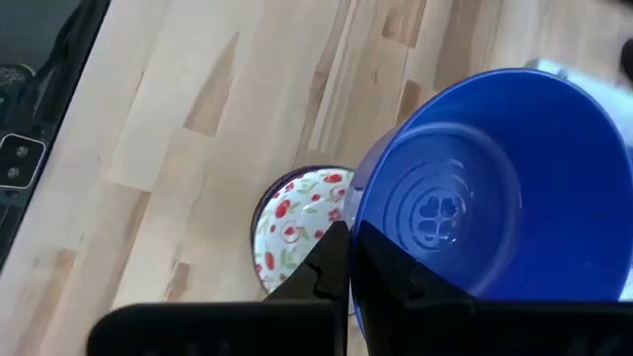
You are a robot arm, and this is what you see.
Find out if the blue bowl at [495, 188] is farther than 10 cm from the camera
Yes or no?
Yes
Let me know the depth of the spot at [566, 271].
13.6 cm
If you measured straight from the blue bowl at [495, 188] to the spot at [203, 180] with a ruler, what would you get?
25.9 cm
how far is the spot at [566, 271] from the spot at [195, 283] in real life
29.1 cm
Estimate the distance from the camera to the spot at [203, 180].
31.7 cm
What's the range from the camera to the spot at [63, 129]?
29.5 cm
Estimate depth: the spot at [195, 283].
30.8 cm
